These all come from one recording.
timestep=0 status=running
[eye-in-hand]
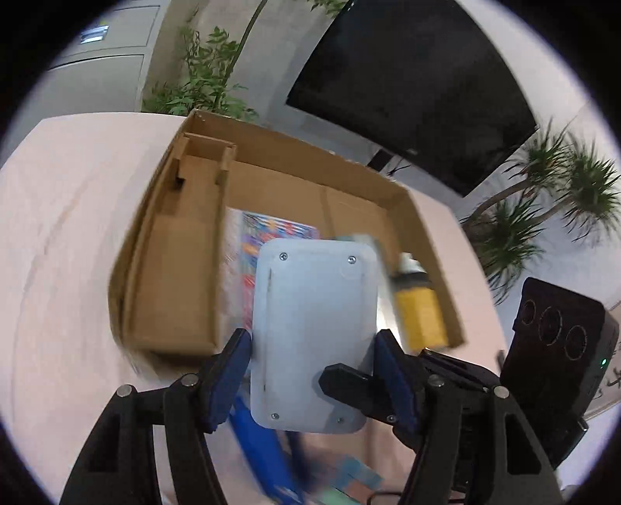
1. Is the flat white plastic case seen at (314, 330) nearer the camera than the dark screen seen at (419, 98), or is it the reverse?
The flat white plastic case
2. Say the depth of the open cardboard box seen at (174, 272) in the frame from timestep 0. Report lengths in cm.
18.6 centimeters
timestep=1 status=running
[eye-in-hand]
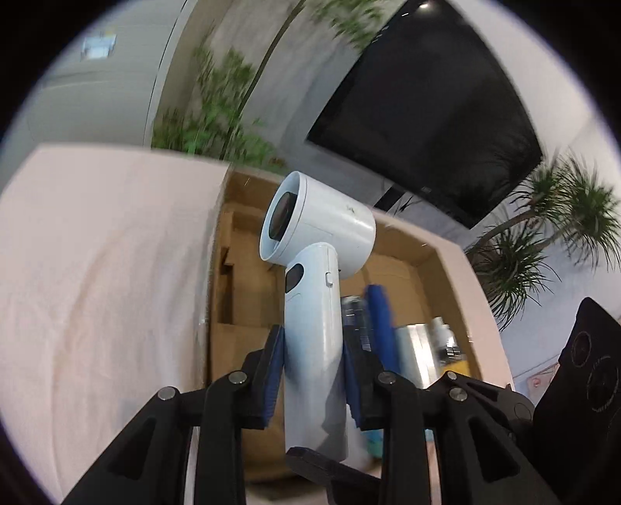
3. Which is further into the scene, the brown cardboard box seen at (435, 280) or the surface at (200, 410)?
The brown cardboard box seen at (435, 280)
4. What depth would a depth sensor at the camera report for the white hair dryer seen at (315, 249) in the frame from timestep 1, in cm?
13.5 centimeters
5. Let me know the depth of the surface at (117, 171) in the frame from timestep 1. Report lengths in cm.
26.3 centimeters
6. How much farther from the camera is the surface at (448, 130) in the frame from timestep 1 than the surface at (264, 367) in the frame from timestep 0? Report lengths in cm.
53.0 centimeters
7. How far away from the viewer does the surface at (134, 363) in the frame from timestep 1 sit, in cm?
16.9 centimeters
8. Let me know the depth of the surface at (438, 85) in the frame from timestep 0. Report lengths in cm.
57.6 centimeters
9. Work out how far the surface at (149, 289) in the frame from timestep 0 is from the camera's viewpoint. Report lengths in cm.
16.6 centimeters
